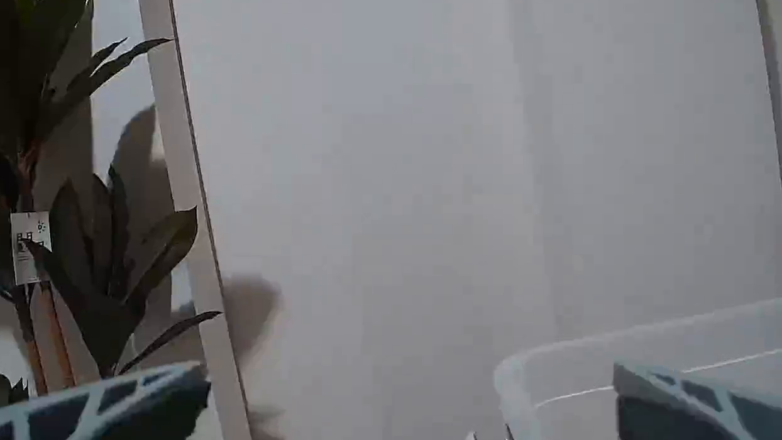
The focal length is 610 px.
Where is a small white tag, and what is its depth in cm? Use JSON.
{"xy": [27, 224], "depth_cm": 102.0}
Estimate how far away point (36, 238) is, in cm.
103.2
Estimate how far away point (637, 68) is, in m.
1.295
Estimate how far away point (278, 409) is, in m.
1.502
